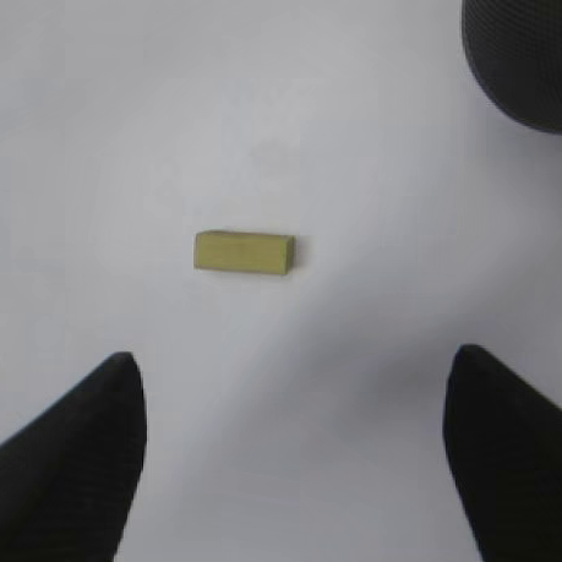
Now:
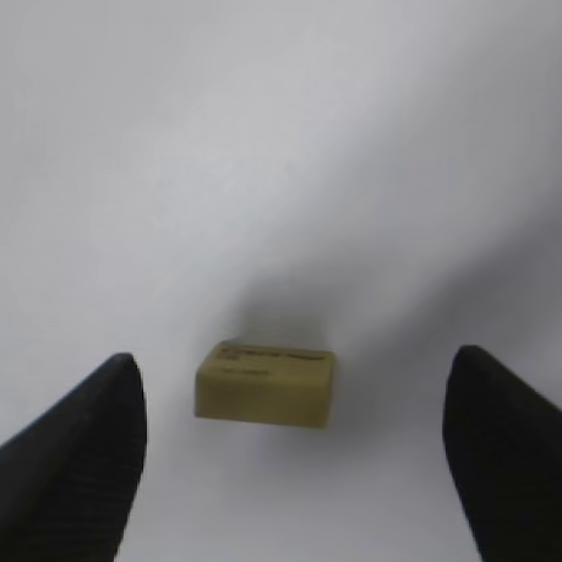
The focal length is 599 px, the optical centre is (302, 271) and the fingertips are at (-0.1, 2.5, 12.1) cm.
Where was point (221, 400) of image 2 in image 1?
[212, 257]
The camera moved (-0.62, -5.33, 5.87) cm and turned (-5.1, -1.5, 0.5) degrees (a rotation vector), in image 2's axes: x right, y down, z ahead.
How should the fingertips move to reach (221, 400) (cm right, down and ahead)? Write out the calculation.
In image 1: (212, 257)
Lens distortion: small
Corrected for the turn = (212, 257) rotated by (5.1, 1.5, -0.5) degrees = (227, 204)
Shift in y = 204 − 400 = -196 px
Pixels from centre = 204 − 271 = -67 px
Depth = (focal length × move down − pixels from centre × move ahead) / shift = (599 × (-5.33) − (-67) × 5.87) / (-196) = (-3192.67 − (-393.29)) / (-196) = -2799.38 / (-196) = 14.3 cm
Right of the camera = (x − centre x) × depth / focal length = (221 − 302) × 14.3 / 599 = -1.9 cm
Down from the camera = (y − centre y) × depth / focal length = (400 − 271) × 14.3 / 599 = 3.1 cm
From the fingertips = (right, down, depth) − fingertips = (-1.9, 3.1, 14.3) − (-0.1, 2.5, 12.1) = (-1.8, 0.6, 2.2) cm
Between the fingers? no
